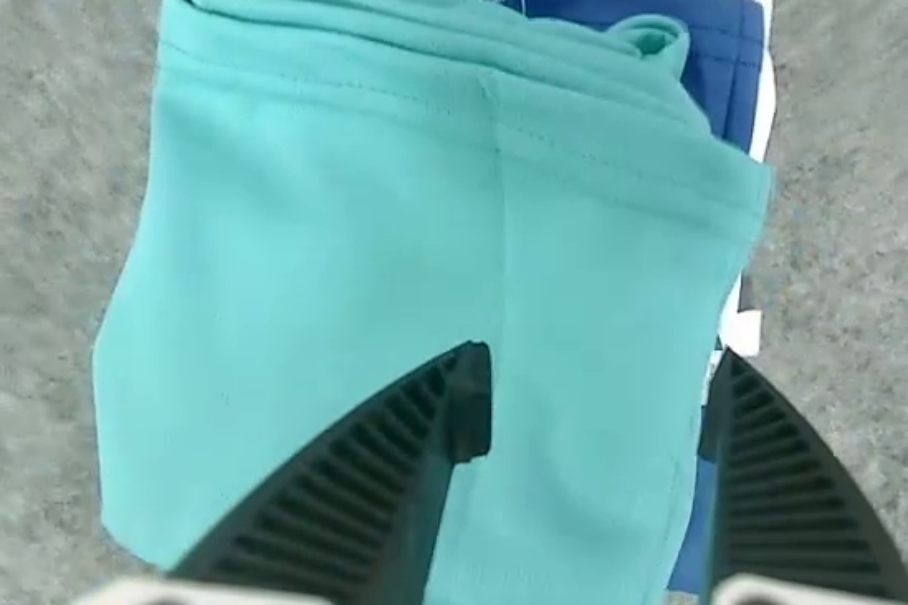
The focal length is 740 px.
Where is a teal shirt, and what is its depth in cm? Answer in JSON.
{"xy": [415, 278], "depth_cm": 17.1}
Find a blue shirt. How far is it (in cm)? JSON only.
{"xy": [728, 47], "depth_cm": 18.1}
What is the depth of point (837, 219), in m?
0.23
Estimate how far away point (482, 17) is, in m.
0.16
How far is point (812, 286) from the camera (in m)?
0.23
